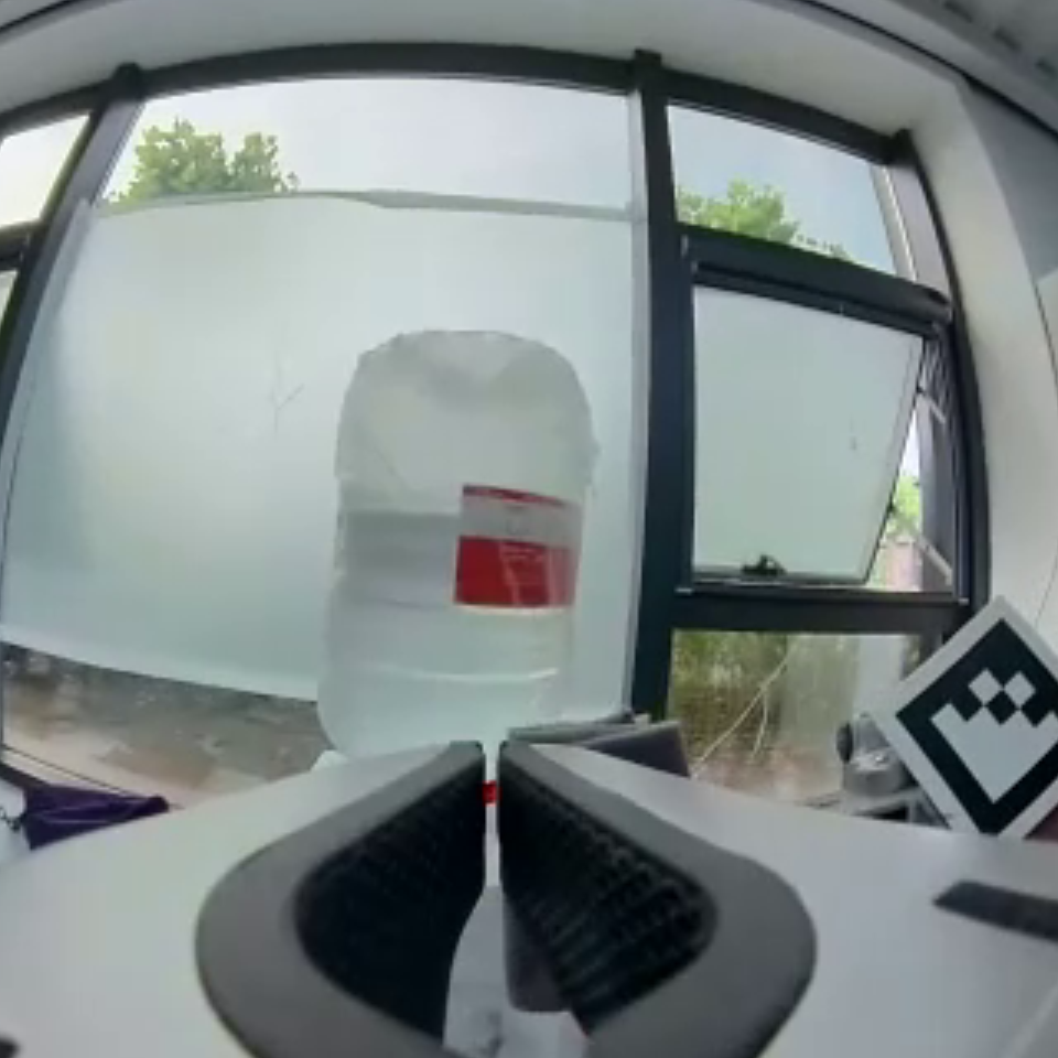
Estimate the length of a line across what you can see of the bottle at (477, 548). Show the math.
Real size ≈ 22.0 cm
Opposite edges: (337, 538), (578, 556)
Size in the image = √((578 − 337)² + (556 − 538)²) = 242 px
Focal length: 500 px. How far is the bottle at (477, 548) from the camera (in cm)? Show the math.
Depth = focal length × real size / size in the image = 500 × 22.0 / 242 = 45.5 cm
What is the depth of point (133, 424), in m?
1.103
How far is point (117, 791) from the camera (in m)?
0.939
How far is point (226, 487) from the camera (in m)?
1.081
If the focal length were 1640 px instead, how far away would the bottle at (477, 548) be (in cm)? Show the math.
Depth = focal length × real size / size in the image = 1640 × 22.0 / 242 = 149.1 cm
